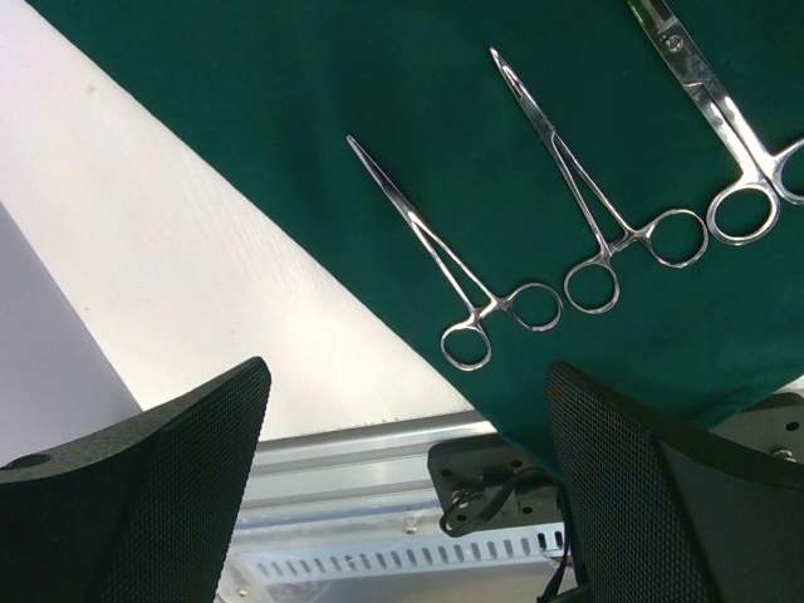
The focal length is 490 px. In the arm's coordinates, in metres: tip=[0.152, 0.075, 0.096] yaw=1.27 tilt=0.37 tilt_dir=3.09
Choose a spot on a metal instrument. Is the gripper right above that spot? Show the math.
Metal instrument: at (422, 231)
Going straight down, the gripper lands at: (426, 257)
Offset right in the image ≈ -0.002 m
Offset up in the image ≈ 0.013 m
Image right, in the arm's axes = (cos(yaw), sin(yaw)) = (cos(1.27), sin(1.27)) = (0.296, 0.955)
Image up, in the arm's axes = (-sin(yaw), cos(yaw)) = (-0.955, 0.296)
Move = offset right × image right + offset up × image up = -0.002 × (0.296, 0.955) + 0.013 × (-0.955, 0.296) = (-0.013, 0.002) m
New position = tip + move = (0.152, 0.075) + (-0.013, 0.002) = (0.139, 0.077) m
Length of the move = √((-0.013)² + 0.002²) = 0.013 m
Lined up (within 0.02 m)? 0.013 < 0.02, so yes
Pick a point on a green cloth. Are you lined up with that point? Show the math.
Green cloth: at (260, 82)
Going straight down, the gripper lands at: (426, 257)
Offset right in the image ≈ -0.068 m
Offset up in the image ≈ 0.073 m
Image right, in the arm's axes = (cos(yaw), sin(yaw)) = (cos(1.27), sin(1.27)) = (0.296, 0.955)
Image up, in the arm's axes = (-sin(yaw), cos(yaw)) = (-0.955, 0.296)
Move = offset right × image right + offset up × image up = -0.068 × (0.296, 0.955) + 0.073 × (-0.955, 0.296) = (-0.090, -0.043) m
New position = tip + move = (0.152, 0.075) + (-0.090, -0.043) = (0.062, 0.032) m
Length of the move = √((-0.090)² + (-0.043)²) = 0.100 m
Lined up (within 0.02 m)? 0.100 ≥ 0.02, so no
